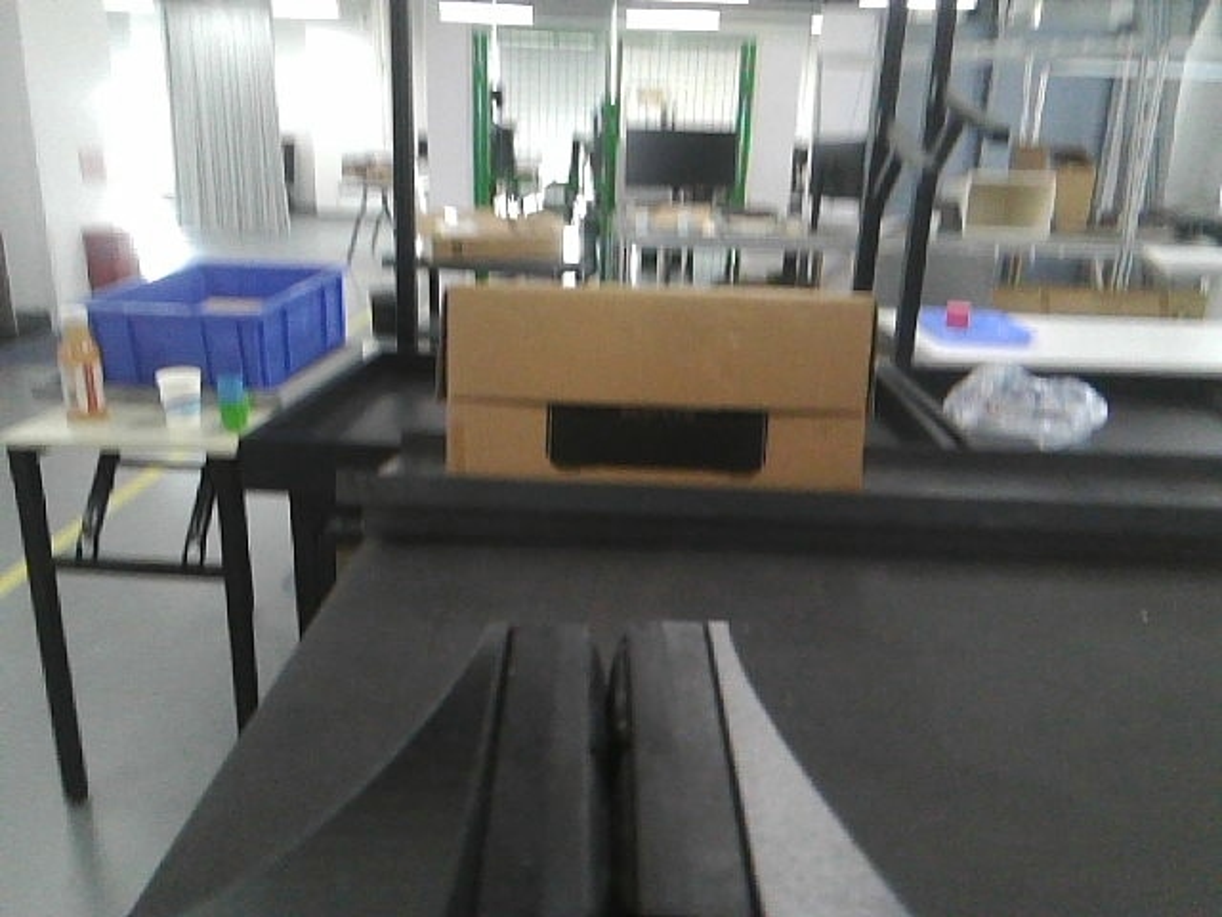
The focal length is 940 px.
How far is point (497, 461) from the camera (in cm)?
105.8
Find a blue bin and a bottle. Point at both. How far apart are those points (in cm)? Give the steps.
Blue bin: at (252, 319), depth ≈ 161.4 cm
Bottle: at (79, 348), depth ≈ 154.0 cm
Difference across the image ≈ 25.9 cm
Depth difference = 161.4 − 154.0 = 7.4 cm
Straight-line distance = √(difference across the image² + depth difference²) = √(25.9² + 7.4²) = 26.9 cm
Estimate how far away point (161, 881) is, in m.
0.598
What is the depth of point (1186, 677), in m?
0.841
